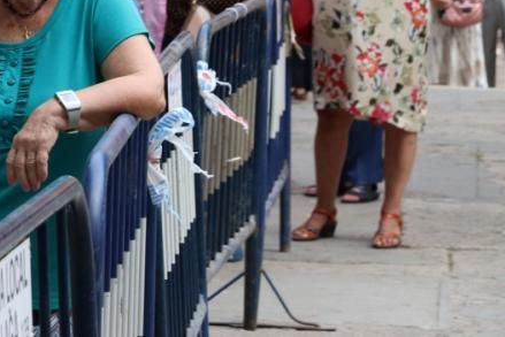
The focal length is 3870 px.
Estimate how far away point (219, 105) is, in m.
10.612
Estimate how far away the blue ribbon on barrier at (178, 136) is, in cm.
928.0
